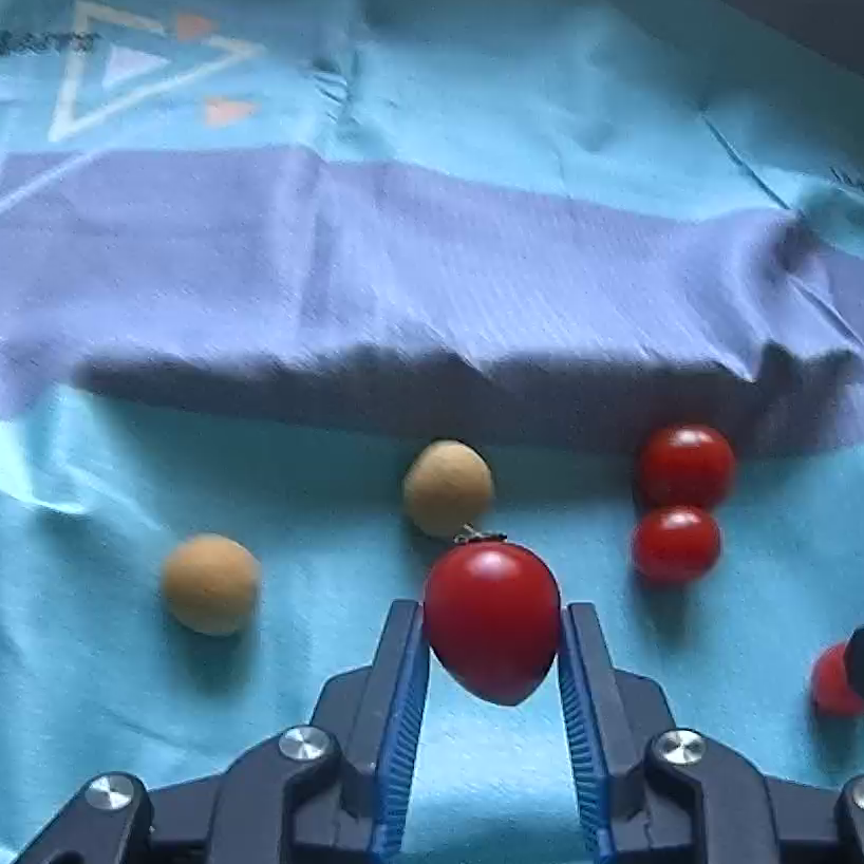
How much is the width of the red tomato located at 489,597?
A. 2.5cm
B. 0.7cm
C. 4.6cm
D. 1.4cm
A.
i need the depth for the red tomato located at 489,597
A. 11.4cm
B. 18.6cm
A.
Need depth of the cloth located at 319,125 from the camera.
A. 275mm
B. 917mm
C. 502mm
A.
